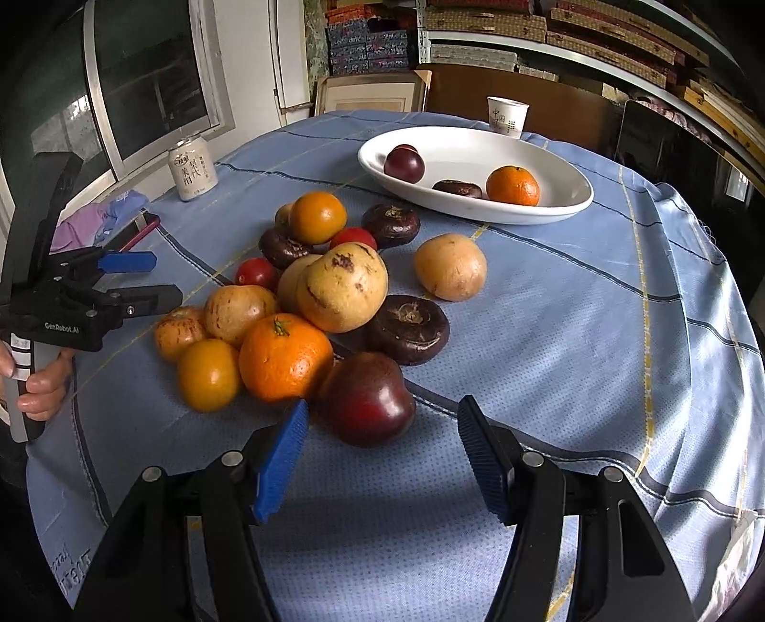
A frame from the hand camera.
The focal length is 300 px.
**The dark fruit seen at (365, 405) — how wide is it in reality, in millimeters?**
37

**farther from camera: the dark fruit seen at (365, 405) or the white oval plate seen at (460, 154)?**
white oval plate

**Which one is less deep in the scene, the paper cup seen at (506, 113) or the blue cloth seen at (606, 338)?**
blue cloth

